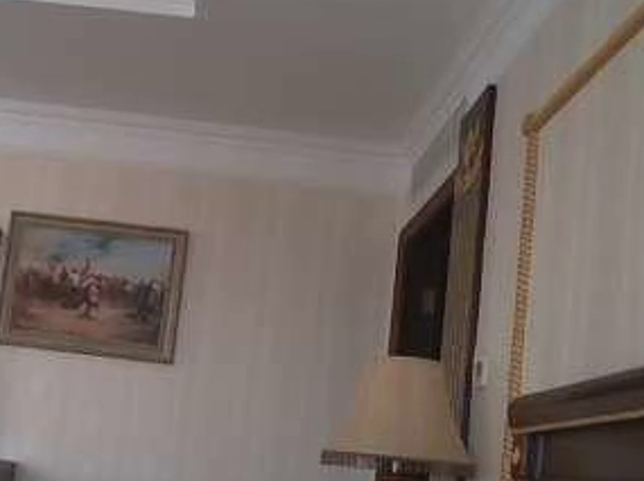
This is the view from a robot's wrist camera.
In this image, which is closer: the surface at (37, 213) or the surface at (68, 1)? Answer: the surface at (68, 1)
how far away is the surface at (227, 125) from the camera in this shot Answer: approx. 4.04 metres
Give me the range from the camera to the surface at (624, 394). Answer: approx. 1.66 metres
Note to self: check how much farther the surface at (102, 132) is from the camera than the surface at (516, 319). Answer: approx. 1.57 metres
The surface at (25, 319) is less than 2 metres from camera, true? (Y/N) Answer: N
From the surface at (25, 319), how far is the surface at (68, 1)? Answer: approx. 1.39 metres
